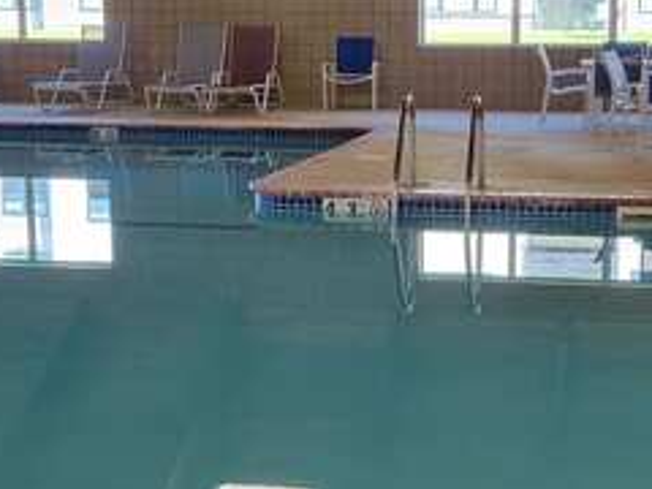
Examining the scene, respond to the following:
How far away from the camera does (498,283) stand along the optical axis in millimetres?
5910

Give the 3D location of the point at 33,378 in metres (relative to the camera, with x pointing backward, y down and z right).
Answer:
(-4.60, 0.42, -0.92)

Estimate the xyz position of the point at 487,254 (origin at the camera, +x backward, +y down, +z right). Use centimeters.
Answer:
(-650, 4, 73)

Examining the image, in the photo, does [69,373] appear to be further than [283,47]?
No

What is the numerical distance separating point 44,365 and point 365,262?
6.34ft

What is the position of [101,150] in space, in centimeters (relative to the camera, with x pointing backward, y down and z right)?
(-1061, -68, -162)

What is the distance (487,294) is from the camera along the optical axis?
225 inches

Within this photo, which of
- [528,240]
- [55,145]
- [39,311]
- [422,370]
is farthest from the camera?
[55,145]

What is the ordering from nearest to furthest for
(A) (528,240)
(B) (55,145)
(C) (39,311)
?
(C) (39,311), (A) (528,240), (B) (55,145)

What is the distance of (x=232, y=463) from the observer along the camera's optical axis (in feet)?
12.5

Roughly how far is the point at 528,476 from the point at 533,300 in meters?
2.00

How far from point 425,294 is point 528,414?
1581mm

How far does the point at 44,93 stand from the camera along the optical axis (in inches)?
513

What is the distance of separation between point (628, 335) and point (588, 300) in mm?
552

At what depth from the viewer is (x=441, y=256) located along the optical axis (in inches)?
253

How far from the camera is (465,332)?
16.8ft

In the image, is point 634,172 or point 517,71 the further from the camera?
point 517,71

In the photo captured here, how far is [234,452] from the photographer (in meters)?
3.89

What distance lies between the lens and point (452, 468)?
374 centimetres

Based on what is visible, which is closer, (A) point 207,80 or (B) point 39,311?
(B) point 39,311

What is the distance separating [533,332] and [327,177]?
2779 mm

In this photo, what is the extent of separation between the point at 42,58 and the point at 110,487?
10056 millimetres

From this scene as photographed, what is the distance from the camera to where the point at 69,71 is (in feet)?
41.3
